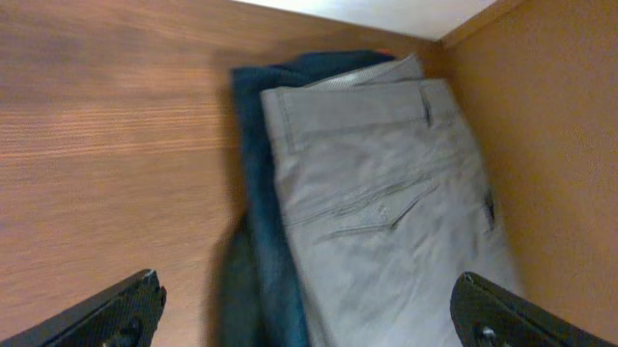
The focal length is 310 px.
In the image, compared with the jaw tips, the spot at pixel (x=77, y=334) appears lower.
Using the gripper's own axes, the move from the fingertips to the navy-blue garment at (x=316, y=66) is 0 inches to the right, 2 inches up and 9 inches forward.
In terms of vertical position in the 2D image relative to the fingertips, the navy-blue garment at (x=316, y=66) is further up.
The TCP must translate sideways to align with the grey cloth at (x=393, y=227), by 3 inches to the right.
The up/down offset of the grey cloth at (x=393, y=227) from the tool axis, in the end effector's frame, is 4 inches down.
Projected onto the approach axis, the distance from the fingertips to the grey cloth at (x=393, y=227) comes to 6 inches.
